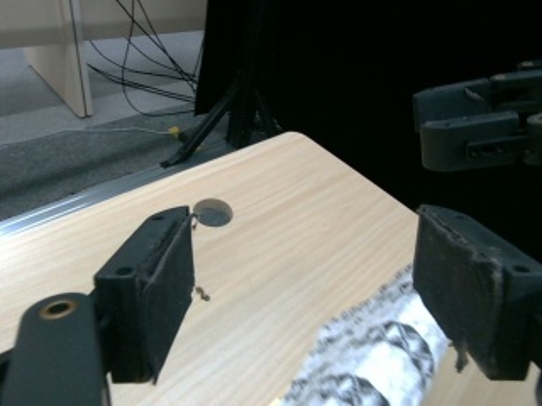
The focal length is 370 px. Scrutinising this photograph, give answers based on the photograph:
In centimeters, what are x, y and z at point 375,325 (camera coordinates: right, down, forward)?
(4.8, 5.7, 16.9)

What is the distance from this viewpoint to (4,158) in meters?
1.283

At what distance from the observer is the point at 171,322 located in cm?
8.3

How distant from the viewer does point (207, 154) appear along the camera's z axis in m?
1.513

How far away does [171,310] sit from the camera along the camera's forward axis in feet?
0.272

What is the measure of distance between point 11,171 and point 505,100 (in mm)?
1453

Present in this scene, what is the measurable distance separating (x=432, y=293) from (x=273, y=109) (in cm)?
145.1

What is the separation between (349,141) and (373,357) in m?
1.181

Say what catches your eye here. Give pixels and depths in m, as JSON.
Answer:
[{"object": "cloth", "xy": [375, 347], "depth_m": 0.153}]

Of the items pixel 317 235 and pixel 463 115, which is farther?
pixel 317 235

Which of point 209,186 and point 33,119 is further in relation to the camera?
point 33,119

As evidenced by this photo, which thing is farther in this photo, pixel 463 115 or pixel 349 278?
pixel 349 278

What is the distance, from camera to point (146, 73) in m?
1.913

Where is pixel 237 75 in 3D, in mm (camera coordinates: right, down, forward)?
(-125, -486, 1398)

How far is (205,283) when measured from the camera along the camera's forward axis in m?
0.382

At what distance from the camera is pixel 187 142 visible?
1.426m

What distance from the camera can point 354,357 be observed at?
0.152 meters

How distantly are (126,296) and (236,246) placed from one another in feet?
1.183
